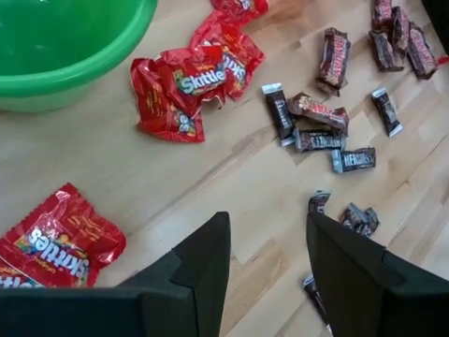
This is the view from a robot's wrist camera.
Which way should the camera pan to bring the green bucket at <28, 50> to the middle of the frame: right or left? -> Left.
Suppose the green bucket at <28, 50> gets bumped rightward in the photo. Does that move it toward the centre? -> Yes.
